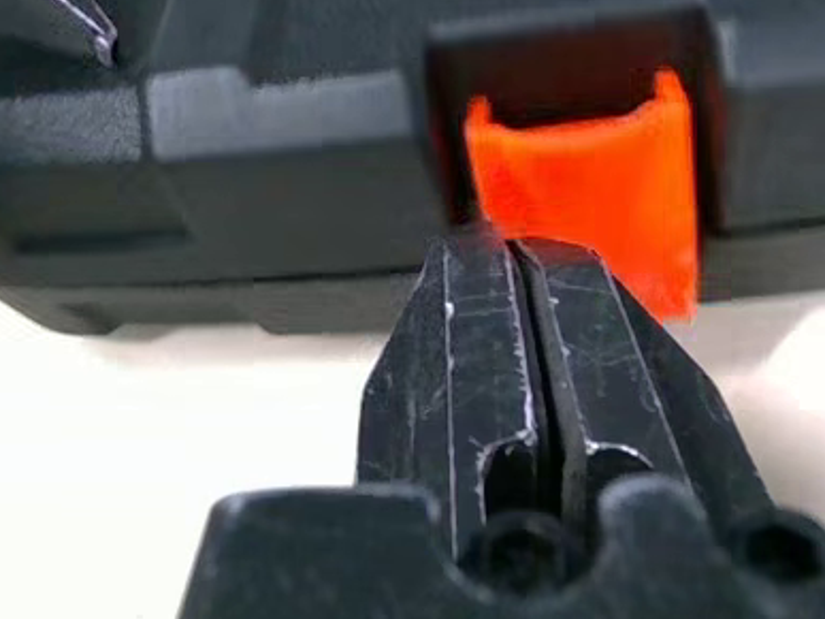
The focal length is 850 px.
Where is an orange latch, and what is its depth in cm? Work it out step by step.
Position in the image: (585, 186)
Opposite edges: (490, 222), (696, 191)
Size in pixels = sqrt((696 - 490)^2 + (222 - 191)^2) = 208 px
Physical size: about 2.7 cm
Distance = focal length * physical size / size in pixels = 850 * 2.7 / 208 = 11.0 cm
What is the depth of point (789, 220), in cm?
11.7
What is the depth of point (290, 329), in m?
0.14
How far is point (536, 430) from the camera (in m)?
0.06
